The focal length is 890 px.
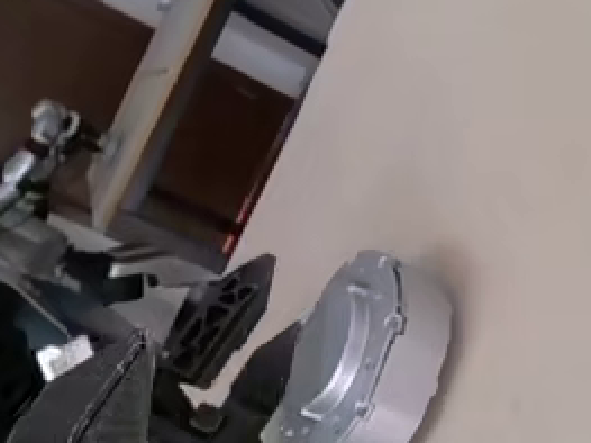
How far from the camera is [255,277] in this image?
43.4 centimetres

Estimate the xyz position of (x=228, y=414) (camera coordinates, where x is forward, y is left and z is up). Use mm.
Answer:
(386, 29, -84)

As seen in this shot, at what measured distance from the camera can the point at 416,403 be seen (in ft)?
1.07

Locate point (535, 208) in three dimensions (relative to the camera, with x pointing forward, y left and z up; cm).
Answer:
(33.3, -9.1, 0.5)

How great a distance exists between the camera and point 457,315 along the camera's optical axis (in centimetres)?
35.1

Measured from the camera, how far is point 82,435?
8.2cm

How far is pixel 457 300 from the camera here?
0.35 m

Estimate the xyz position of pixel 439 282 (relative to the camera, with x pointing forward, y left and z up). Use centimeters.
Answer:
(37.6, -6.1, -2.6)

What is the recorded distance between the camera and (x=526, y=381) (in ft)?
0.95

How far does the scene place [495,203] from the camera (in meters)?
0.36

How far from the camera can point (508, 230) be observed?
34.4 cm

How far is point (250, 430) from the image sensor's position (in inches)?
15.15
